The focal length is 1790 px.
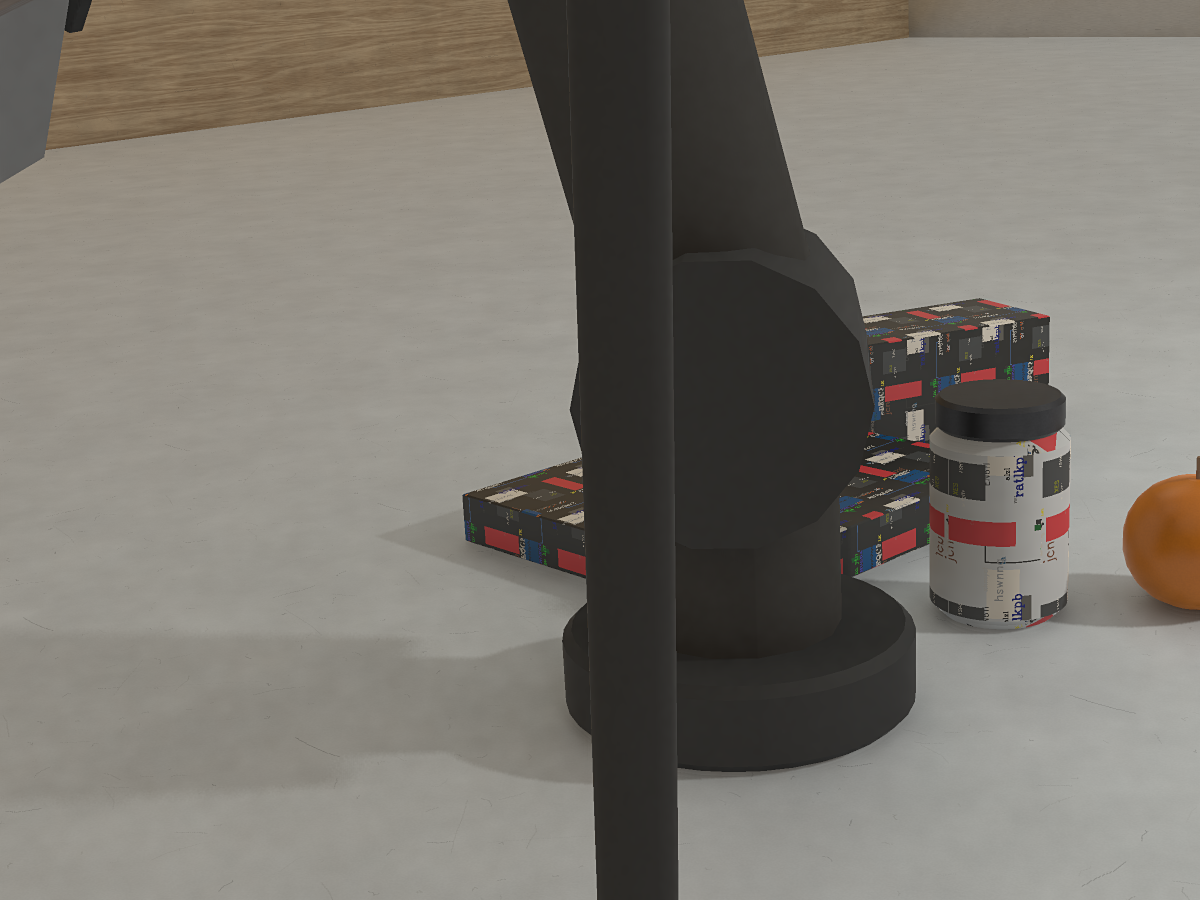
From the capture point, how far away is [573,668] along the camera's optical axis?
0.708 m

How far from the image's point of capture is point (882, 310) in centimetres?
146.6

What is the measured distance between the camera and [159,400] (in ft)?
4.257

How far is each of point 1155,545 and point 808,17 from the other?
401.9 cm

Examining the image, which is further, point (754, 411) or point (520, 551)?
point (520, 551)

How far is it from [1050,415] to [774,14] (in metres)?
3.914

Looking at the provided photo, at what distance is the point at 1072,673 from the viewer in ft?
2.444

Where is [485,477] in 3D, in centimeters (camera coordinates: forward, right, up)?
(106.5, -6.8, -1.6)

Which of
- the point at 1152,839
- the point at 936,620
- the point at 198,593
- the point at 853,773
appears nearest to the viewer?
the point at 1152,839

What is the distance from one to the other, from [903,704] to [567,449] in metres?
0.449

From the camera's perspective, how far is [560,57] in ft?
2.103

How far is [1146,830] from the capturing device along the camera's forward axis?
0.615 metres

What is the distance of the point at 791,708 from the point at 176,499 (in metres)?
0.511

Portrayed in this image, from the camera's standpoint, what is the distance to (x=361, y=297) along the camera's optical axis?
1644 mm

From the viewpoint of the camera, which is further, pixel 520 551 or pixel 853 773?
pixel 520 551

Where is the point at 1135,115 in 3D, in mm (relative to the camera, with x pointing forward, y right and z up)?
(2763, 829, 518)

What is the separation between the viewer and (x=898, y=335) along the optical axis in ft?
3.405
